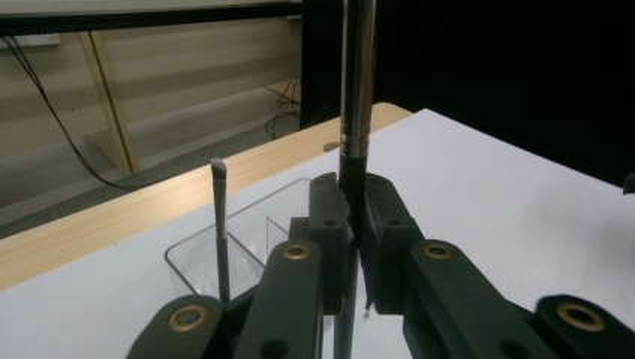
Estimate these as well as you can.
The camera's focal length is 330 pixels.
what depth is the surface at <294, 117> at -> About 83.3 inches.
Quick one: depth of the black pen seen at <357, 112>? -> It's 3.3 inches away.
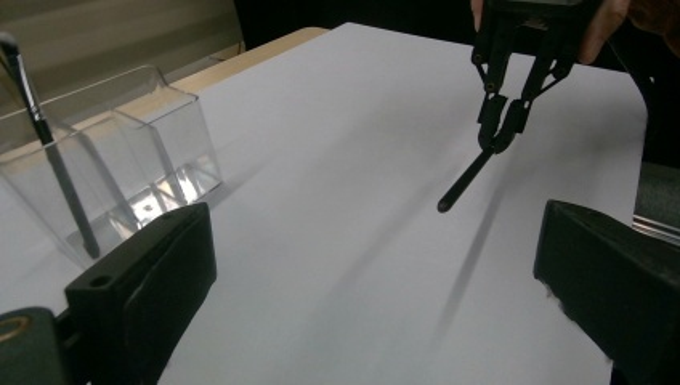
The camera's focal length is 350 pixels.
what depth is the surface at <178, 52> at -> About 62.3 inches.
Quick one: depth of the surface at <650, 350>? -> It's 2.5 inches away.
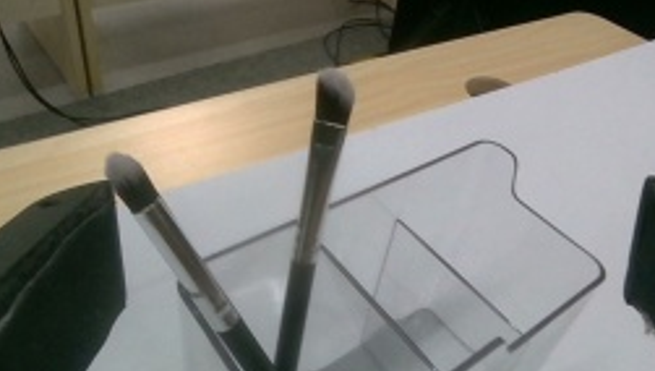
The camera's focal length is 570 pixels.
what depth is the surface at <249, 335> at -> About 5.7 inches.
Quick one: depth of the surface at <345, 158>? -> It's 13.8 inches away.
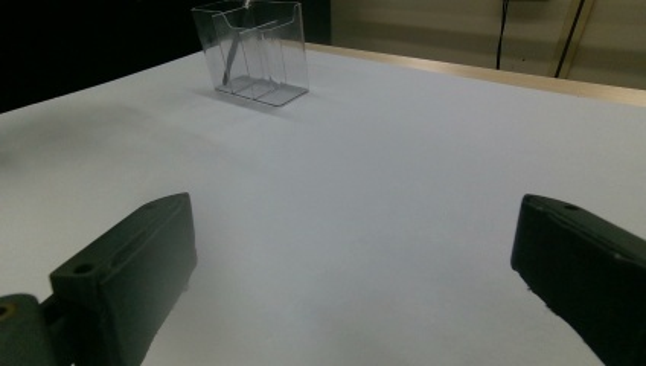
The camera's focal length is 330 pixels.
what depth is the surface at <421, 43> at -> About 57.3 inches.
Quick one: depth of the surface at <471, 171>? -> It's 10.1 inches away.
